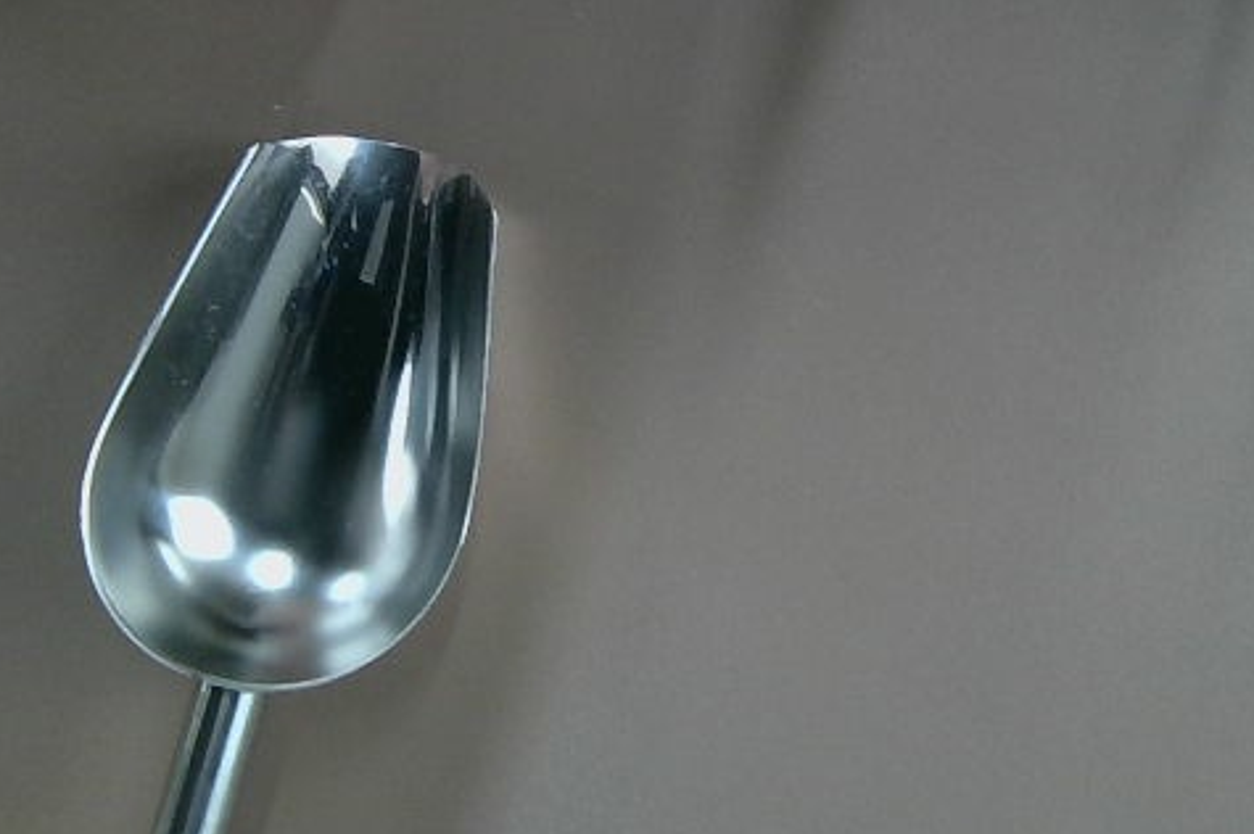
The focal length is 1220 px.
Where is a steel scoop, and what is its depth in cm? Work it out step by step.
Position in the image: (310, 436)
Edges: (85, 473), (401, 638)
Apparent size = √((401 - 85)² + (638 - 473)²) = 356 px
True size ≈ 8.9 cm
Distance from the camera = focal length × true size / apparent size = 1220 × 8.9 / 356 = 30.5 cm
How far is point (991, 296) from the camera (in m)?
0.34
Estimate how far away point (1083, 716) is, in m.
0.34
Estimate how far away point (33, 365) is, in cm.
34.7
